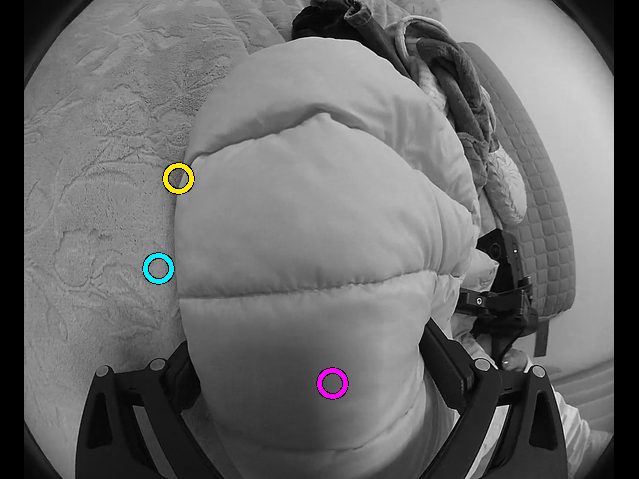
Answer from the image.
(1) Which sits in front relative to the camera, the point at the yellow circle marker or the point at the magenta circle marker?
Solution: point at the magenta circle marker
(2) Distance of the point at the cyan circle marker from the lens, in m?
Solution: 0.087
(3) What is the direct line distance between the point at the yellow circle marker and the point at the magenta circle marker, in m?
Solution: 0.117
